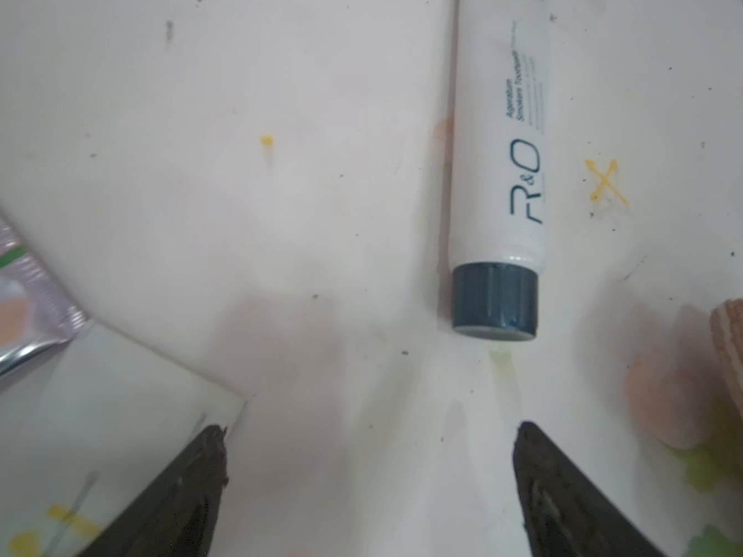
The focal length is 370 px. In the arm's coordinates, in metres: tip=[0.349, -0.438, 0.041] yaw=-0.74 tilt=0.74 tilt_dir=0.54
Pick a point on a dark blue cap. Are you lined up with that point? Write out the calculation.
Dark blue cap: pixel (494, 289)
Where the gripper would land if lowered straight down: (358, 427)
Gap right in the image ≈ 0.041 m
Gap up in the image ≈ 0.041 m
Image right, in the arm's axes = (cos(yaw), sin(yaw)) = (cos(-0.74), sin(-0.74)) = (0.738, -0.674)
Image up, in the arm's axes = (-sin(yaw), cos(yaw)) = (0.674, 0.738)
Move = gap right × image right + gap up × image up = 0.041 × (0.738, -0.674) + 0.041 × (0.674, 0.738) = (0.058, 0.003) m
Goal = tip + move = (0.349, -0.438) + (0.058, 0.003) = (0.407, -0.435) m
Distance to move = √(0.058² + 0.003²) = 0.058 m
Lined up (within 0.02 m)? 0.058 ≥ 0.02, so no
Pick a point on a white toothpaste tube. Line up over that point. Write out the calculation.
White toothpaste tube: pixel (498, 217)
Where the gripper would land if lowered straight down: (358, 427)
Gap right in the image ≈ 0.046 m
Gap up in the image ≈ 0.064 m
Image right, in the arm's axes = (cos(yaw), sin(yaw)) = (cos(-0.74), sin(-0.74)) = (0.738, -0.674)
Image up, in the arm's axes = (-sin(yaw), cos(yaw)) = (0.674, 0.738)
Move = gap right × image right + gap up × image up = 0.046 × (0.738, -0.674) + 0.064 × (0.674, 0.738) = (0.077, 0.016) m
Goal = tip + move = (0.349, -0.438) + (0.077, 0.016) = (0.426, -0.422) m
Distance to move = √(0.077² + 0.016²) = 0.079 m
Lined up to begin with (within 0.02 m)? 0.079 ≥ 0.02, so no
